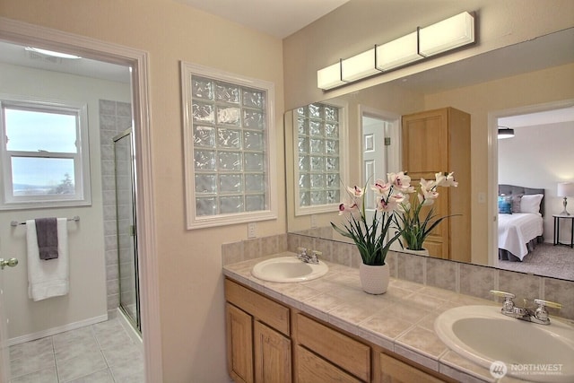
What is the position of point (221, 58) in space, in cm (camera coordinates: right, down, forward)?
(-42, -86, 194)

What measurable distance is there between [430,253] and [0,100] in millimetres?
3366

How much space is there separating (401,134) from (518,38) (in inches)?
23.7

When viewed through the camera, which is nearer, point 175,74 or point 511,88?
point 511,88

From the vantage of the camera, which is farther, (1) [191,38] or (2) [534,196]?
(1) [191,38]

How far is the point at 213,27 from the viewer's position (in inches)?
74.7

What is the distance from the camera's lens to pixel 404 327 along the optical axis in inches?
42.7

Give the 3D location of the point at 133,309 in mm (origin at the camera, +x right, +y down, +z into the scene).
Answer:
(-1455, 1111, 2832)

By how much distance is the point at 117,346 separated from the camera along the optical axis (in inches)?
100

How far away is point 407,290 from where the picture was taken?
1447mm

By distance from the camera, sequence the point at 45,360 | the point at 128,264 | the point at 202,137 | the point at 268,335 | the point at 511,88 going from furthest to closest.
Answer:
the point at 128,264
the point at 45,360
the point at 202,137
the point at 268,335
the point at 511,88

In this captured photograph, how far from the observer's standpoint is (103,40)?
5.02 feet

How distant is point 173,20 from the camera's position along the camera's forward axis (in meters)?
1.74

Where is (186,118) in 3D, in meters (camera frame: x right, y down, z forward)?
(-0.60, -0.43, 1.78)

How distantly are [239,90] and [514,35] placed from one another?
151 cm

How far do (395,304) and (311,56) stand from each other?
64.4 inches

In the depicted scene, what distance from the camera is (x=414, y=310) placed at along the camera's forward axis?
122cm

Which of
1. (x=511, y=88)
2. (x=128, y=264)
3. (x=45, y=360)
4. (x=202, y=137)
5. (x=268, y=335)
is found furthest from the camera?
(x=128, y=264)

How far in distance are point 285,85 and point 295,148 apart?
0.48 m

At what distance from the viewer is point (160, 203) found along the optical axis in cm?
171

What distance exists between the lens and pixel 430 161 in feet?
4.88

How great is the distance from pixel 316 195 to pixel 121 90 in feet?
7.56

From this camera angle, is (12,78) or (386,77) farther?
(12,78)
